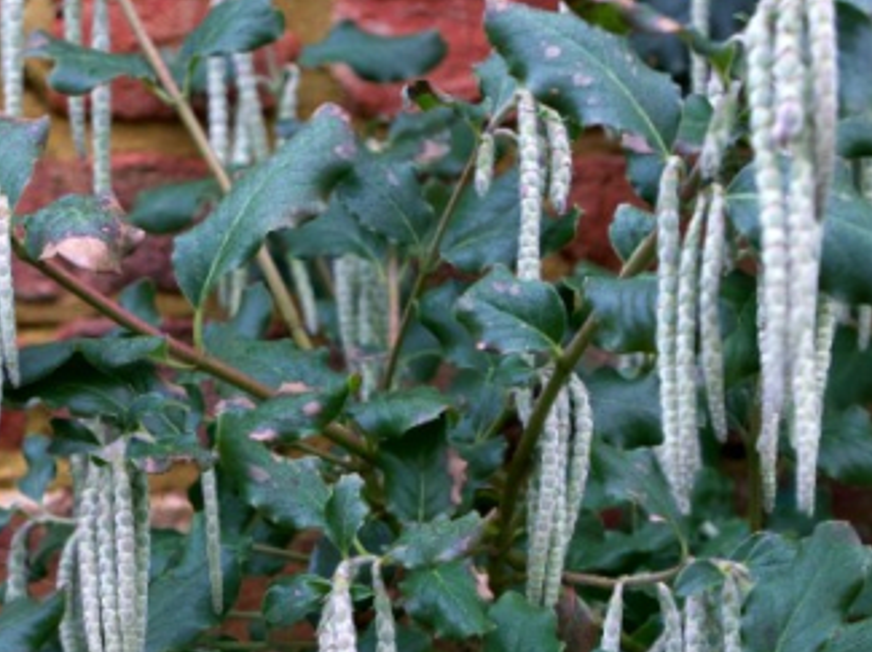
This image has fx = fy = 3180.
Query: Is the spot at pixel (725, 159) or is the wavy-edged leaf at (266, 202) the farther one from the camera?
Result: The wavy-edged leaf at (266, 202)
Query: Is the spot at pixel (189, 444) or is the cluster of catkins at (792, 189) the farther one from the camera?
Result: The spot at pixel (189, 444)
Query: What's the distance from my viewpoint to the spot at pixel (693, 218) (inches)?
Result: Approx. 41.2 inches
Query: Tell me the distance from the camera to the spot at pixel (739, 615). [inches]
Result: Approx. 45.1 inches
